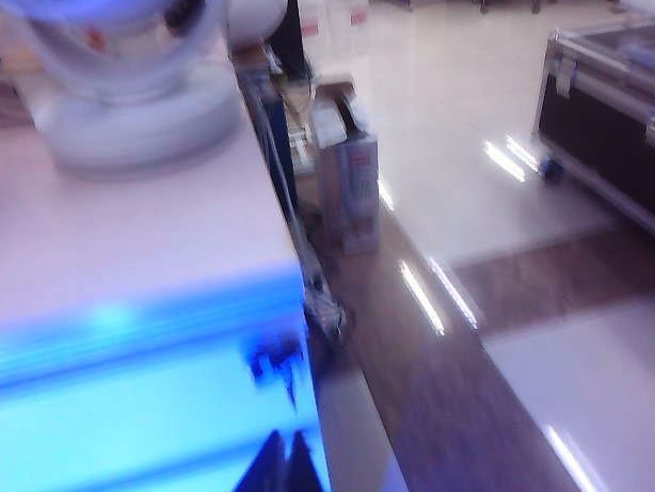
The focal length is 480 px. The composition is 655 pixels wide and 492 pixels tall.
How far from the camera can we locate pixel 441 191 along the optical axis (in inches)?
72.79

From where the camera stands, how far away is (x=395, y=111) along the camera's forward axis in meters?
2.50

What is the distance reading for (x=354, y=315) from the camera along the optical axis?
4.447 ft

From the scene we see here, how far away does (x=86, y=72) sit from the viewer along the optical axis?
493 millimetres

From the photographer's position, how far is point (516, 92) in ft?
8.36

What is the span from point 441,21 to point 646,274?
3048 mm

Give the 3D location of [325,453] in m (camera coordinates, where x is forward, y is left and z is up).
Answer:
(1.038, 0.003, -0.442)

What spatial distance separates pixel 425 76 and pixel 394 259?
1.74 meters

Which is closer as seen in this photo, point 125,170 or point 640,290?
point 125,170

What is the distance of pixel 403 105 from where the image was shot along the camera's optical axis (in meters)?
2.56

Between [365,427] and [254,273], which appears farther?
[365,427]

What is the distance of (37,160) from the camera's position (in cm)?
52.0

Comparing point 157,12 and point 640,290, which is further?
point 640,290

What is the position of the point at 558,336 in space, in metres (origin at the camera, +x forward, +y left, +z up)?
(1.247, -0.593, -0.233)

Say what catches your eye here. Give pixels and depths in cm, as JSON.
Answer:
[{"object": "lock", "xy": [272, 361], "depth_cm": 38.2}, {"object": "drawer", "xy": [123, 422], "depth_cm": 37.9}, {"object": "black flight case", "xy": [612, 111], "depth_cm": 144.2}]

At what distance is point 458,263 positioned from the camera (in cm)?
150.5

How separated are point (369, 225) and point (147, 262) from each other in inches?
47.68

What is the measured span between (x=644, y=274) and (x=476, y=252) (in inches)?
18.44
